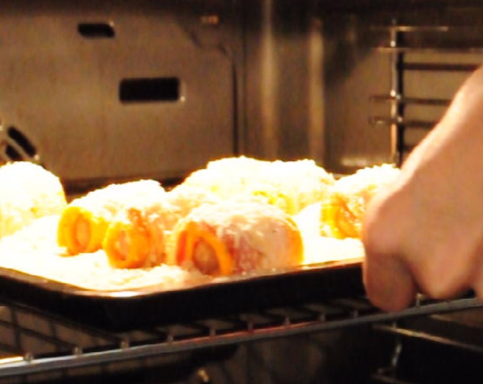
Judging from the image, the oven vent slot @ (150, 90) is about 0.05 m long.
